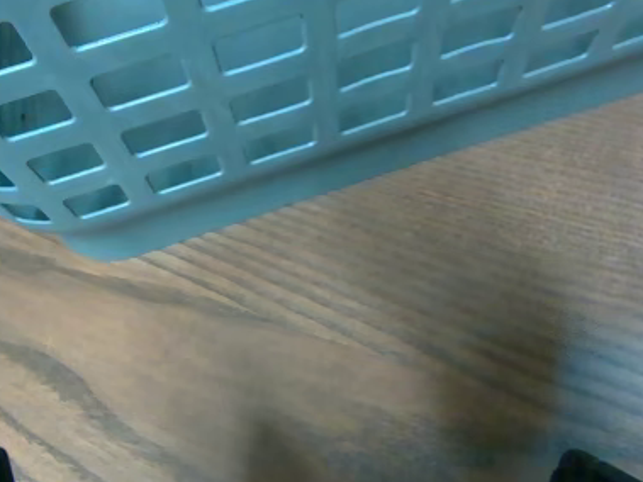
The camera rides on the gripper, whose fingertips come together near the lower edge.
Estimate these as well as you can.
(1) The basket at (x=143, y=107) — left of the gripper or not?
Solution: Yes
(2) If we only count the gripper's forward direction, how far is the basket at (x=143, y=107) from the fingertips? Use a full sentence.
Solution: The remaining forward travel before the fingers are even with the basket at (x=143, y=107) is 0.098m.
